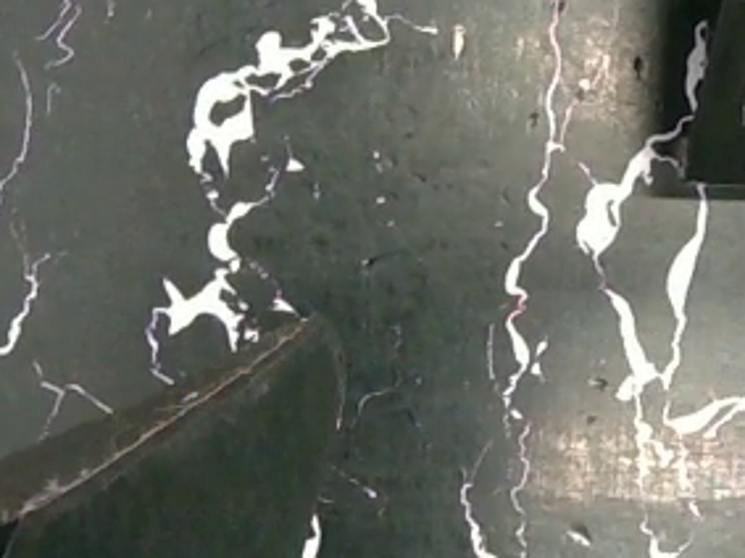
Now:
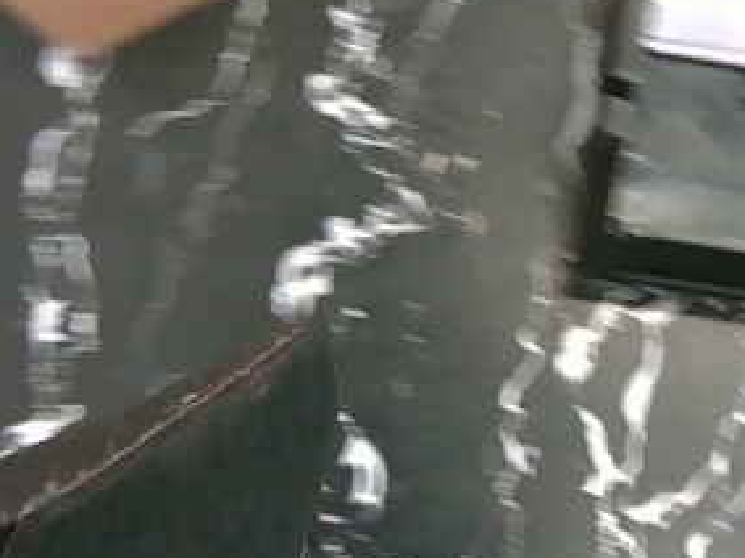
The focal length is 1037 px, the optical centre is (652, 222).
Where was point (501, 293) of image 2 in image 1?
[500, 138]
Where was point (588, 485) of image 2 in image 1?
[620, 390]
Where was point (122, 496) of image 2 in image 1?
on the gripper
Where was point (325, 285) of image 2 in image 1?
[251, 128]
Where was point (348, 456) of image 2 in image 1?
hidden
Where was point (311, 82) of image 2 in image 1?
out of view
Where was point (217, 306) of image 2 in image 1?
[101, 158]
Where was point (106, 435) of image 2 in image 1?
on the gripper
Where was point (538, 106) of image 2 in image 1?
out of view
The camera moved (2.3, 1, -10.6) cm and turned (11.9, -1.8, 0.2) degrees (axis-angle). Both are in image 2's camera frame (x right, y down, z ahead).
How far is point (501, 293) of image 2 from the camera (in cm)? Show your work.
Match in image 1: (500, 138)
Lens distortion: small
Corrected for the turn = (500, 138) rotated by (-11.9, 1.8, -0.2) degrees = (533, 355)
Parallax in y = 355 - 293 = 62 px
Pixels from centre = 355 - 222 = 133 px
Depth = (focal length * move down - pixels from centre * move ahead) / parallax = (1037 * 1 - 133 * (-10.6)) / 62 = (1037 - (-1409.8)) / 62 = 2446.8 / 62 = 39.5 cm
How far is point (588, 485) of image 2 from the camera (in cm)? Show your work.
Match in image 1: (620, 390)
Lens distortion: small
Corrected for the turn = (620, 390) rotated by (-11.9, 1.8, -0.2) degrees = (653, 622)
Parallax in y = 622 - 485 = 137 px
Pixels from centre = 622 - 222 = 400 px
Depth = (focal length * move down - pixels from centre * move ahead) / parallax = (1037 * 1 - 400 * (-10.6)) / 137 = (1037 - (-4240)) / 137 = 5277 / 137 = 38.5 cm
